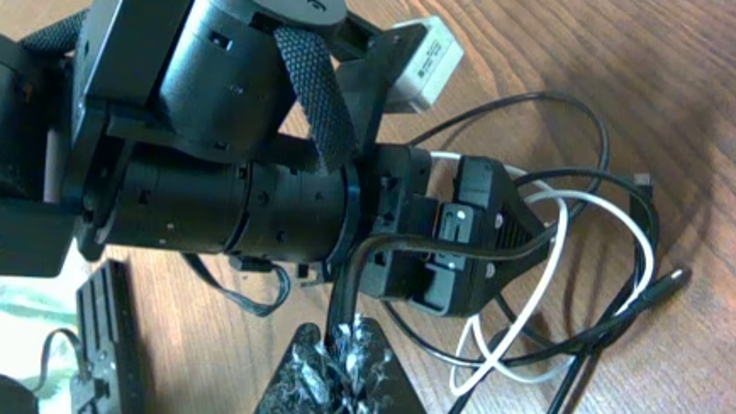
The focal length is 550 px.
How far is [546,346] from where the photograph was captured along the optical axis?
30.7cm

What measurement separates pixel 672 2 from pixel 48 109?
0.346 meters

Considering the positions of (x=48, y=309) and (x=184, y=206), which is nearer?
(x=184, y=206)

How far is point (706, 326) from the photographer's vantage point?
27.2cm

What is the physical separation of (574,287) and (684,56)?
0.483 ft

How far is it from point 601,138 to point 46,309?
1.120 metres

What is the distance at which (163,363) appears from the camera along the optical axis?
47.6 centimetres

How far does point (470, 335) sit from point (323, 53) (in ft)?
0.744

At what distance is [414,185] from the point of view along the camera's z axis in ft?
0.733

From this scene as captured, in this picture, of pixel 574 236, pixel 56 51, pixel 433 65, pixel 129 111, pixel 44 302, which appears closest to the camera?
pixel 129 111

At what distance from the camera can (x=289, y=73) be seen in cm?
15.6

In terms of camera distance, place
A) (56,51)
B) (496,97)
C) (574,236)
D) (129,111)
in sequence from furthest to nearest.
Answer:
(496,97) > (574,236) > (56,51) > (129,111)

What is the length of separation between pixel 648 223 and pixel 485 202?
0.127 m

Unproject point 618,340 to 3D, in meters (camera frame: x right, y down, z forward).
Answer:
(0.125, 0.067, 0.290)

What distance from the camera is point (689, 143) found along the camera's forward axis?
0.305m

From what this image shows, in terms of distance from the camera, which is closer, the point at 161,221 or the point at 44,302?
the point at 161,221

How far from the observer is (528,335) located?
0.311m

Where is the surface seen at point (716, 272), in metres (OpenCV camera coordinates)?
(0.167, 0.031, 0.278)

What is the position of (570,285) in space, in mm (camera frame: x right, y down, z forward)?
(110, 43, 313)

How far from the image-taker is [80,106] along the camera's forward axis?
0.496ft

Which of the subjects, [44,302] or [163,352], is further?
[44,302]

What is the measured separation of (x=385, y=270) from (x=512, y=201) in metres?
0.064

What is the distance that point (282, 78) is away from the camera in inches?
6.32
